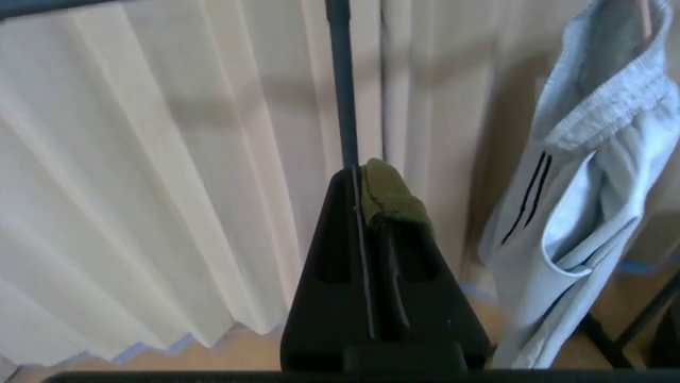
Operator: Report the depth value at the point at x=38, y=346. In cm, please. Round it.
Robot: 114
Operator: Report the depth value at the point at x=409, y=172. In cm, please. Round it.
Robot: 73
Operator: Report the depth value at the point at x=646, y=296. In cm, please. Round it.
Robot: 114
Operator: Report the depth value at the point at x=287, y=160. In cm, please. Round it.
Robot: 68
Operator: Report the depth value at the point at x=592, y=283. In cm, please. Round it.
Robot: 30
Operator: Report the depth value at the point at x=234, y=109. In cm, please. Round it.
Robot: 61
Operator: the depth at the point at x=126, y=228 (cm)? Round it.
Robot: 74
